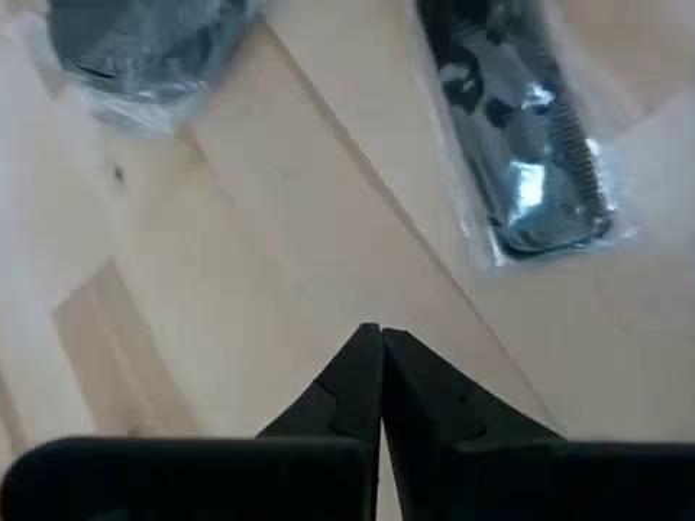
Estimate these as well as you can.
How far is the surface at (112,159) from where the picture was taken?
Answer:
Approx. 6.8 in.
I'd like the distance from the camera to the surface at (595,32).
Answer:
Approx. 4.7 in.
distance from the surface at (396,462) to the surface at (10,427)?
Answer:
Approx. 6.7 in.
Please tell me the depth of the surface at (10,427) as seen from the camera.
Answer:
Approx. 7.0 in.
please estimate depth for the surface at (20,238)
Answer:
Approx. 7.4 in.
